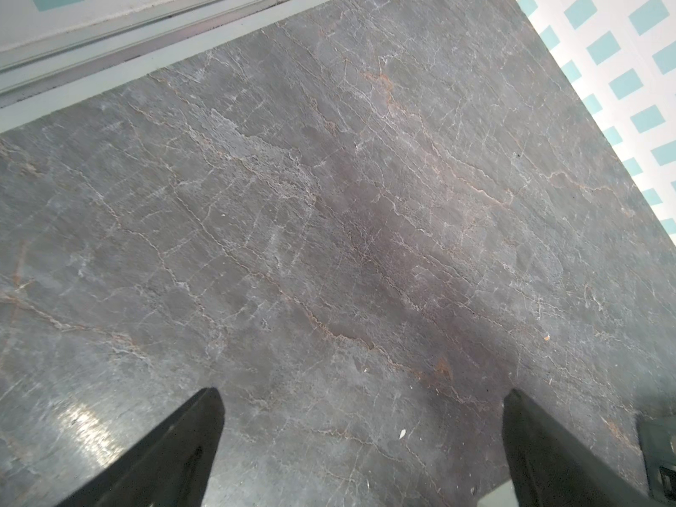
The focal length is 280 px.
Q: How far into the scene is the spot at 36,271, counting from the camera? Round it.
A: 17 centimeters
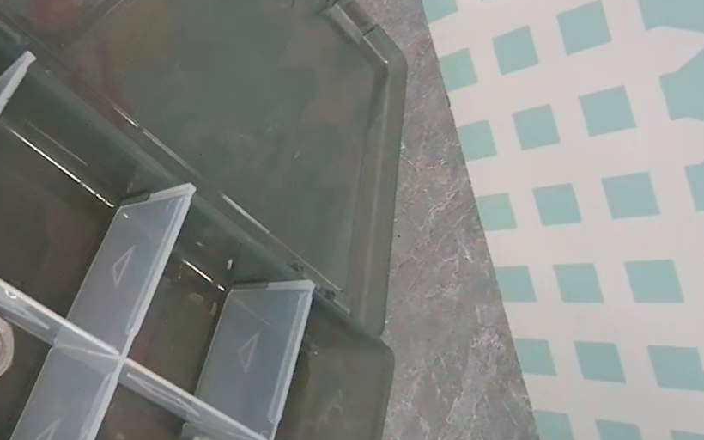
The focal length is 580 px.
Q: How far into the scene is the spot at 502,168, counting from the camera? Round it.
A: 54 centimeters
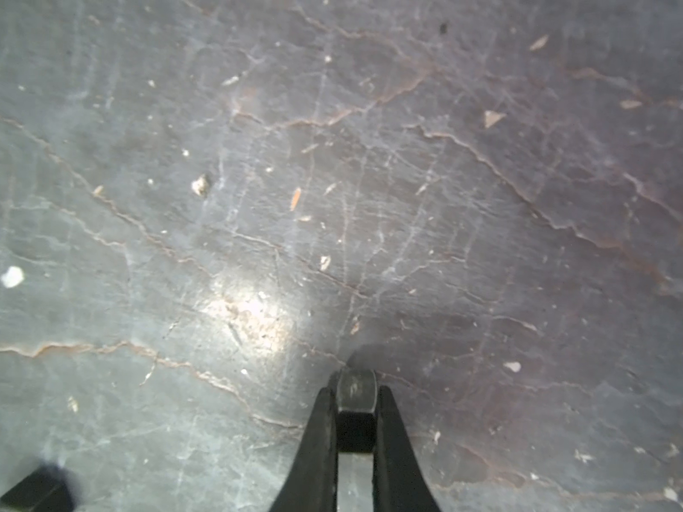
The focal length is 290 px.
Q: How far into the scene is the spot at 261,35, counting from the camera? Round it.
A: 9 centimeters
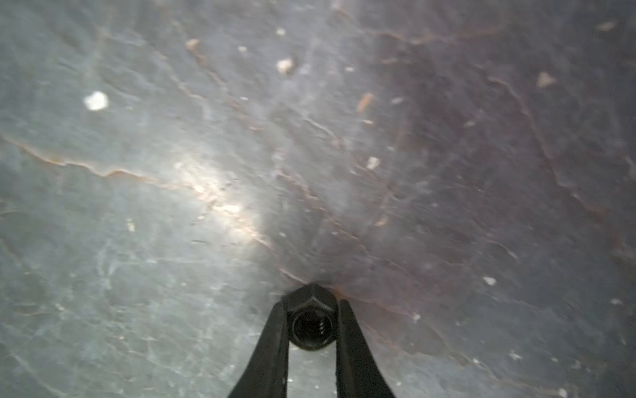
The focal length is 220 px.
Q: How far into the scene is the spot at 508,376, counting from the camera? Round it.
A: 11 centimeters
